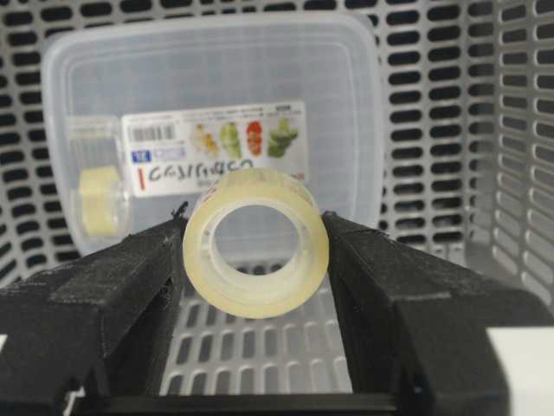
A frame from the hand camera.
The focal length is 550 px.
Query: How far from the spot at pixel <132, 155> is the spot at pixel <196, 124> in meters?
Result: 0.046 m.
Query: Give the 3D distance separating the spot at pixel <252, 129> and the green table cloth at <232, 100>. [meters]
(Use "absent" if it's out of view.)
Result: absent
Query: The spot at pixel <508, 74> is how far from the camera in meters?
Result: 0.380 m.
